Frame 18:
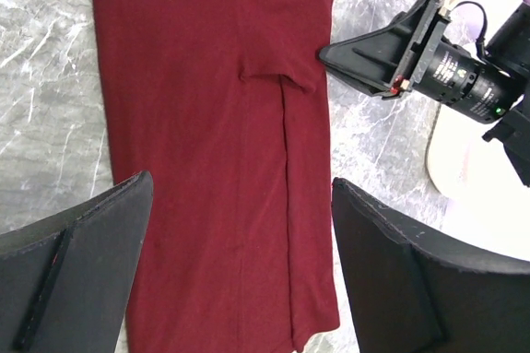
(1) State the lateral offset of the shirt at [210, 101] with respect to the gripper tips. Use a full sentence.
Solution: The side offset from the fingertips to the shirt at [210, 101] works out to 3.3 centimeters to the left.
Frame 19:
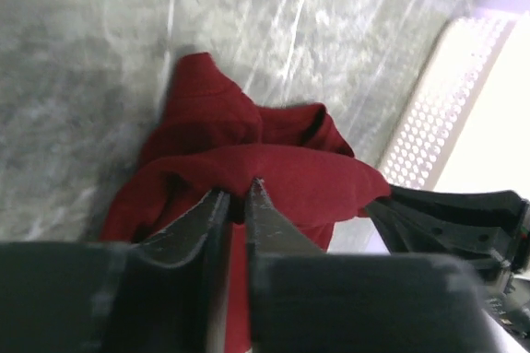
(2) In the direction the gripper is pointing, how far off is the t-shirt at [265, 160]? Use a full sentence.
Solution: Ignoring sideways offset, the t-shirt at [265, 160] is ahead of the fingertips along the gripper's axis by 1.5 centimeters.
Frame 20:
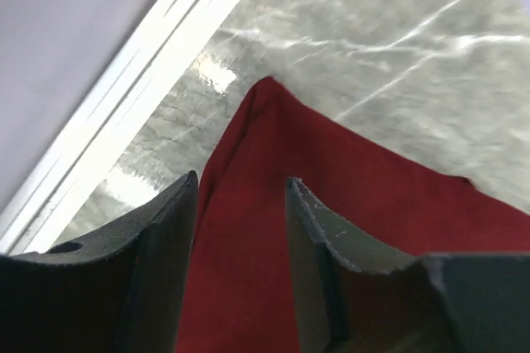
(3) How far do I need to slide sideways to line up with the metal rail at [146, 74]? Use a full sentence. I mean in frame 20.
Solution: Taken left-right from the claw, the metal rail at [146, 74] is located 6.8 centimeters to the left.
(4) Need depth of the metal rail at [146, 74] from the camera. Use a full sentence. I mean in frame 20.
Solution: Seen from the camera, the metal rail at [146, 74] lies at a depth of 23.9 centimeters.
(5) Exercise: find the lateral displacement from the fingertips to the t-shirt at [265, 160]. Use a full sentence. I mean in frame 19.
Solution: The lateral shift required before the jaws line up with the t-shirt at [265, 160] is 1.1 centimeters to the right.
